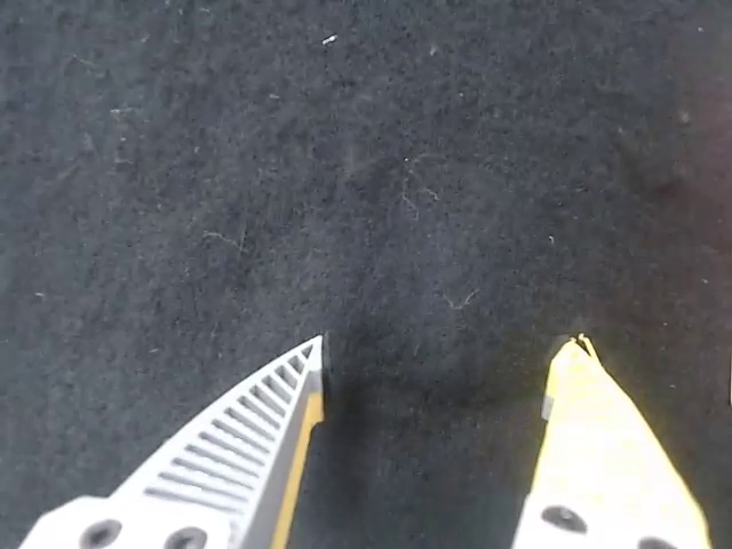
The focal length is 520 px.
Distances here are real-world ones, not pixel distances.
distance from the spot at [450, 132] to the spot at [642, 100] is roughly 0.05 m
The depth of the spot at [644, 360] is 0.14 m.
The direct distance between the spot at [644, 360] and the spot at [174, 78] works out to 0.15 m.
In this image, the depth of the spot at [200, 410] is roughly 0.13 m.
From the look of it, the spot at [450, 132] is 0.14 m from the camera.
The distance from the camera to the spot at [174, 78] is 0.14 m.
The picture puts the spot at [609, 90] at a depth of 0.14 m.
